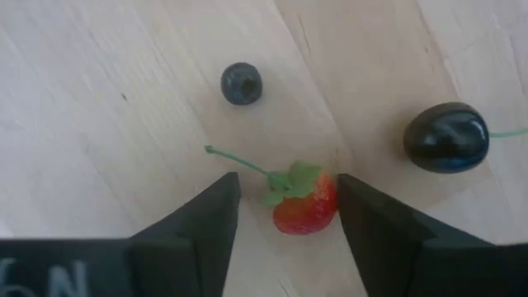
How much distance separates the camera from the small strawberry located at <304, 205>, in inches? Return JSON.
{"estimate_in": 3.8}

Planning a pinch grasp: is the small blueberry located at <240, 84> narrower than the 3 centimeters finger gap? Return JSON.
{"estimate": true}

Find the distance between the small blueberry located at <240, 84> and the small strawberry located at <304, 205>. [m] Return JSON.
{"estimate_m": 0.049}

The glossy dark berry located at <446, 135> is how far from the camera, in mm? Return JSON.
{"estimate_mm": 87}

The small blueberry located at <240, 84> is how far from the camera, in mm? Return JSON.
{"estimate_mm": 97}

